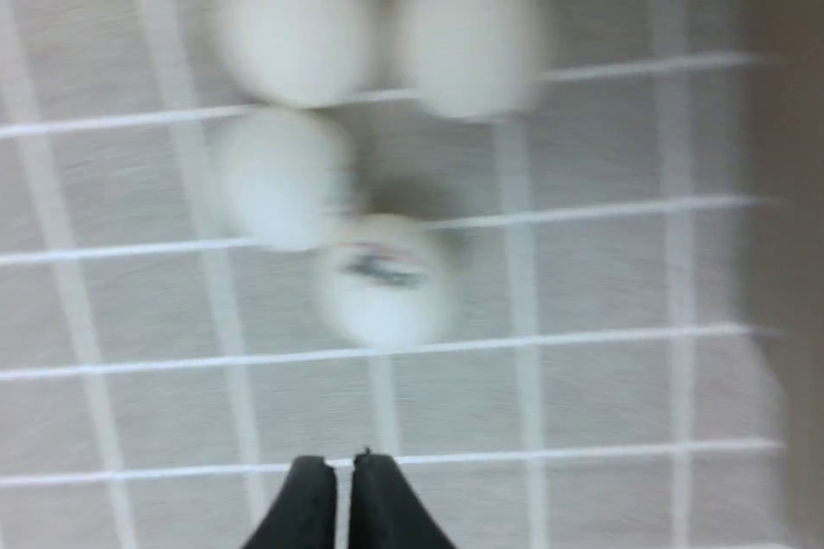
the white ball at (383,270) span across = 3.7 cm.
